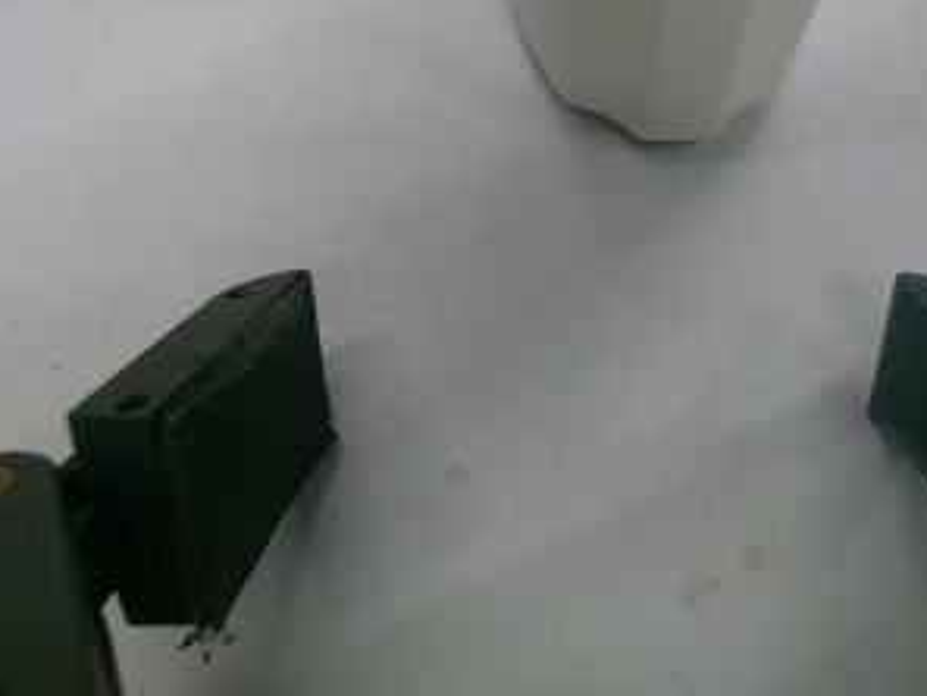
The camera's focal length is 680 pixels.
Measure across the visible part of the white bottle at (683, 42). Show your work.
Real size: about 4.6 cm
Endpoints: (530, 42), (797, 42)
Size in pixels = 797 - 530 = 267 px
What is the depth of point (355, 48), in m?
0.134
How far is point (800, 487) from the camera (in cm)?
9.8
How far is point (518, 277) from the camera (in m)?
0.112
